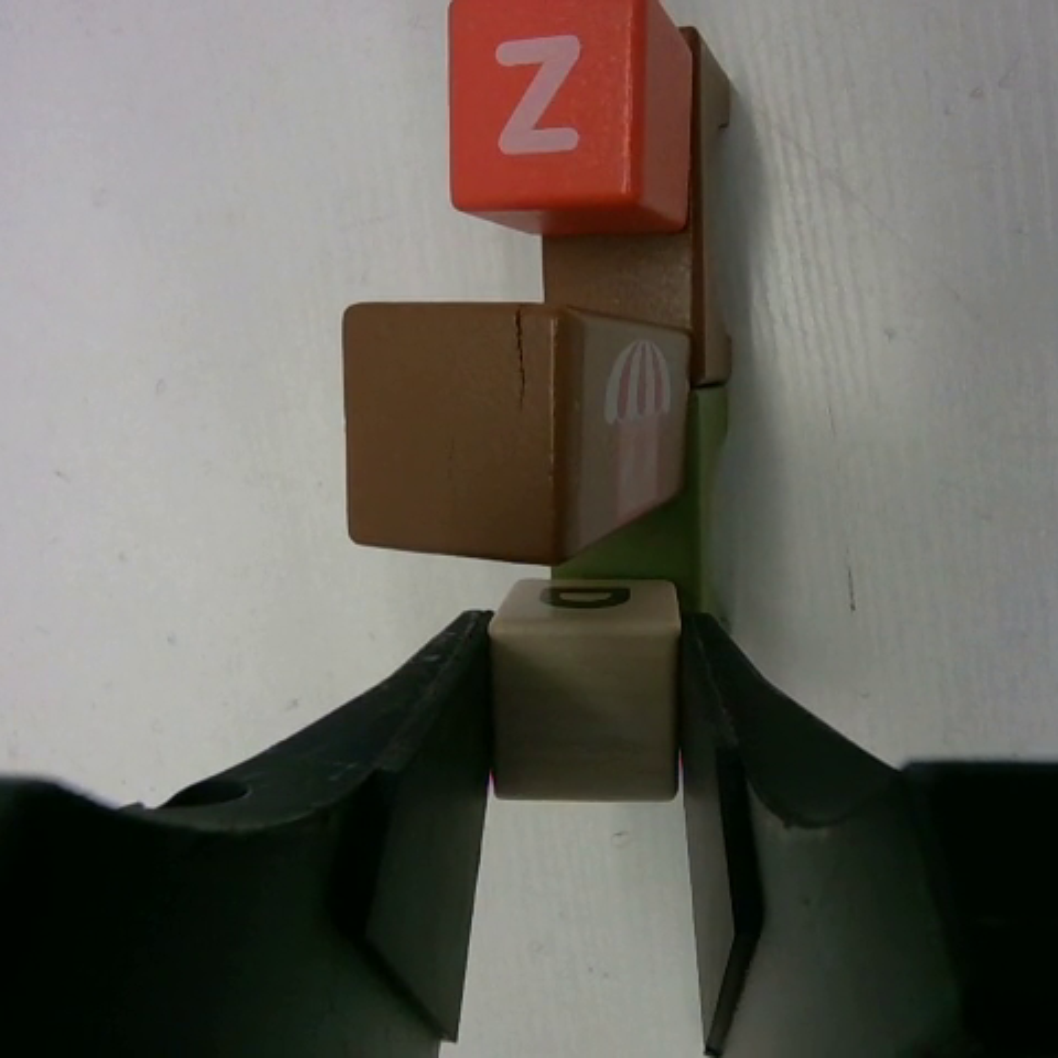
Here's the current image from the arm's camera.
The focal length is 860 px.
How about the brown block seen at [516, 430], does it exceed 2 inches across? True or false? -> False
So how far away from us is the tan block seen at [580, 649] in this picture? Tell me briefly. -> About 5.1 inches from the camera.
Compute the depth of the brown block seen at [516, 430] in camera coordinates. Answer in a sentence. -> I'd say 3.9 inches.
